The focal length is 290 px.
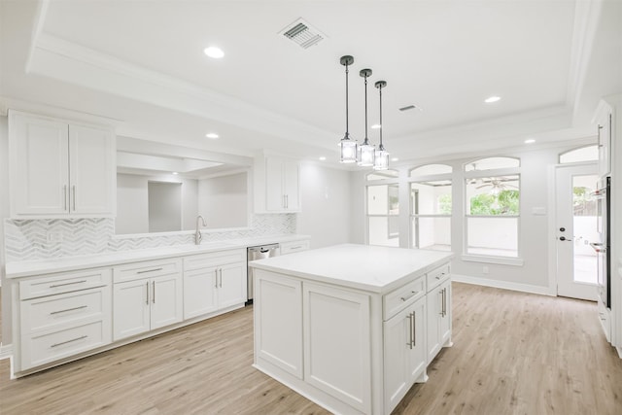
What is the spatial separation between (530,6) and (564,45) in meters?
0.72

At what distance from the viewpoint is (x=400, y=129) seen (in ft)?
15.2

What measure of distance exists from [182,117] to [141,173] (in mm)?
1264

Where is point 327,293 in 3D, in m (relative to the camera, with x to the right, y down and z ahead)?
(0.11, 0.59, 2.02)

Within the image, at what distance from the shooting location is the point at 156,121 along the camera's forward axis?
3.12 metres

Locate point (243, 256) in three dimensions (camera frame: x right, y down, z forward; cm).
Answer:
(-95, 69, 414)

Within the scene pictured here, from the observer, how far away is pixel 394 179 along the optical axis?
6.36 metres

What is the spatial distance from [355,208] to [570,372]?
4.93 m

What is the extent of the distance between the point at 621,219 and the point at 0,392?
546 cm

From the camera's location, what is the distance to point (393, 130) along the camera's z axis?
469cm

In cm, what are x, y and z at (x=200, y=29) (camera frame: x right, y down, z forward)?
(-76, -123, 202)

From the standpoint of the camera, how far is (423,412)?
203 cm

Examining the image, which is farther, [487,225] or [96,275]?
[487,225]

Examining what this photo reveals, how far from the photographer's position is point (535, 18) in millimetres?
1947

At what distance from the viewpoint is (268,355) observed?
2.46 meters

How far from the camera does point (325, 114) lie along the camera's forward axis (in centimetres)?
383

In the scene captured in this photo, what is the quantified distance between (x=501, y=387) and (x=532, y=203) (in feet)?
11.6

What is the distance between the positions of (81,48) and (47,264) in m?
1.92

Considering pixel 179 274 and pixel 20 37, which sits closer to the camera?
pixel 20 37

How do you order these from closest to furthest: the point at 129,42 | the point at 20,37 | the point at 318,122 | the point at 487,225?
the point at 20,37 < the point at 129,42 < the point at 318,122 < the point at 487,225

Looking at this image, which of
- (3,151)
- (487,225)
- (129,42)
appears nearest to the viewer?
(129,42)

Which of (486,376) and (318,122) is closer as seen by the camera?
(486,376)

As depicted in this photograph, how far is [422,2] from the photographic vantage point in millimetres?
1789
